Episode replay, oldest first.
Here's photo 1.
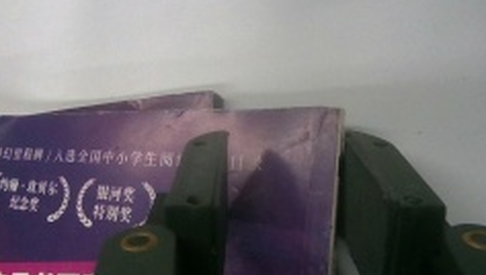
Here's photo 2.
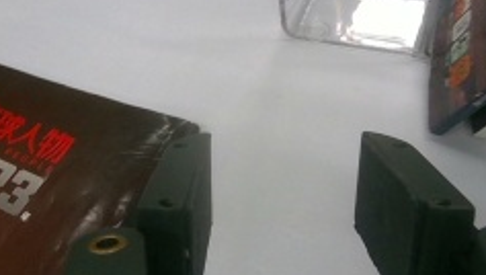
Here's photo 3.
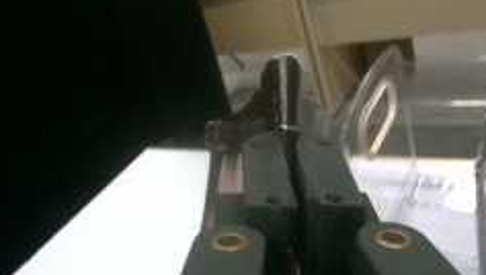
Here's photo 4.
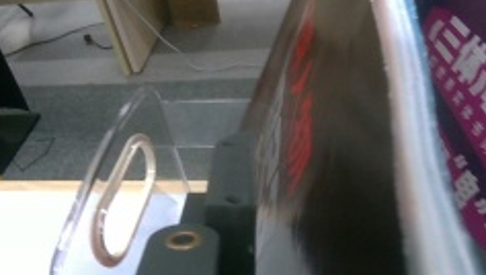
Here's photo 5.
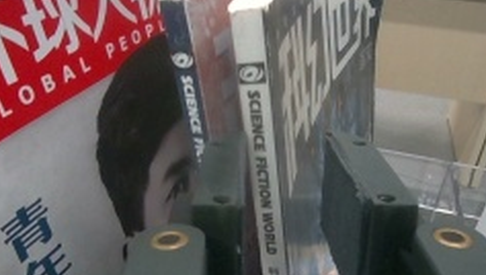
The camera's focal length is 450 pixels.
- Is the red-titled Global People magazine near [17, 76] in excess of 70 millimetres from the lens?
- Yes.
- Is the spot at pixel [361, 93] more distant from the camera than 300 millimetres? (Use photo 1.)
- No.
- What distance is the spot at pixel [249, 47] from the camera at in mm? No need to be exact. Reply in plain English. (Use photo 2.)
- From the lens, the spot at pixel [249, 47] is about 267 millimetres away.
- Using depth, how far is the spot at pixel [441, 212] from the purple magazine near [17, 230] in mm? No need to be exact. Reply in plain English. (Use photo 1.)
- The vector from the spot at pixel [441, 212] to the purple magazine near [17, 230] has a length of 118 millimetres.
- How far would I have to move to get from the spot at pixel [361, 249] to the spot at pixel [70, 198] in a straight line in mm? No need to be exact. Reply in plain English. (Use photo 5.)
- The vector from the spot at pixel [361, 249] to the spot at pixel [70, 198] has a length of 123 millimetres.
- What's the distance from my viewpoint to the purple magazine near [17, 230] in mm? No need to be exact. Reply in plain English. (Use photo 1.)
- The range from the camera to the purple magazine near [17, 230] is 133 millimetres.
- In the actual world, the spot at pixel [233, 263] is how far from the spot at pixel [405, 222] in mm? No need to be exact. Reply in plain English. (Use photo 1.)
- Measured in 3D, the distance from the spot at pixel [233, 263] to the spot at pixel [405, 222] is 38 millimetres.
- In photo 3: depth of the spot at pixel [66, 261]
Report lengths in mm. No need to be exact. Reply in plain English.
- The depth of the spot at pixel [66, 261] is 494 millimetres.
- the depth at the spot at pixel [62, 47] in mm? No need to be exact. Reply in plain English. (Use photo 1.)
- The depth at the spot at pixel [62, 47] is 180 millimetres.
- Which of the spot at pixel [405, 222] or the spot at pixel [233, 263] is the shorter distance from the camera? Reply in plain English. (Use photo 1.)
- Looking at the spot at pixel [405, 222] and the spot at pixel [233, 263], what sits nearer the lens is the spot at pixel [405, 222].
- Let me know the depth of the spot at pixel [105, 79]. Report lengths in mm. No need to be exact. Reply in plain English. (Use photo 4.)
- The spot at pixel [105, 79] lies at roughly 1719 millimetres from the camera.
